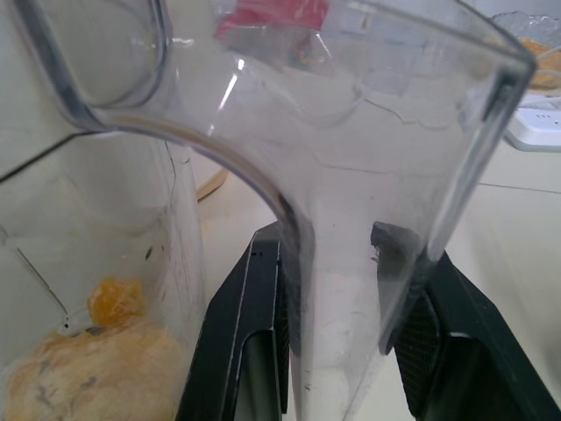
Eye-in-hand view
Please tell me the depth of the spot at pixel x=264, y=327 as seen from the camera. -> Approx. 6.0 centimetres
Please tell me the depth of the spot at pixel x=415, y=338 as seen from the camera. -> Approx. 6.8 centimetres
Checking: how far is the spot at pixel x=280, y=392 from my camera right now? -> Approx. 6.7 centimetres
Estimate how far from the lens the spot at pixel x=419, y=340 is. -> Approx. 6.6 centimetres
